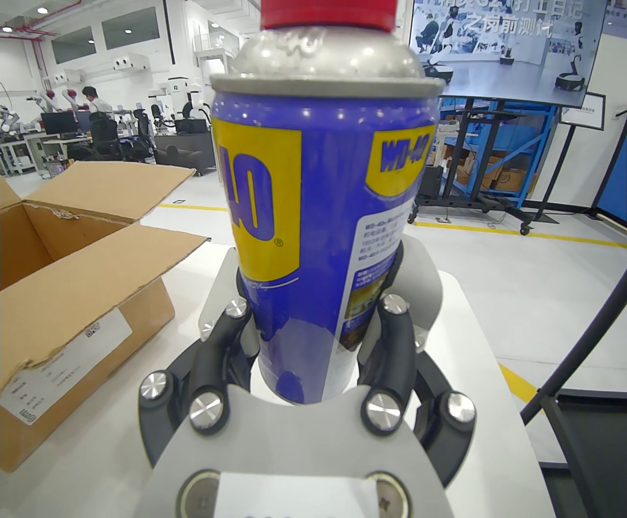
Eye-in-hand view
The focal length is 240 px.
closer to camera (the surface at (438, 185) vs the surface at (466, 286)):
The surface at (466, 286).
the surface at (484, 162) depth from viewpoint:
2.08 m.
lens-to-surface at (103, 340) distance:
0.26 m.
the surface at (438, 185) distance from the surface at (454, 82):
0.84 m.
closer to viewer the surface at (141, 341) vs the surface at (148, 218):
The surface at (141, 341).
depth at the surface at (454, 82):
1.76 m.
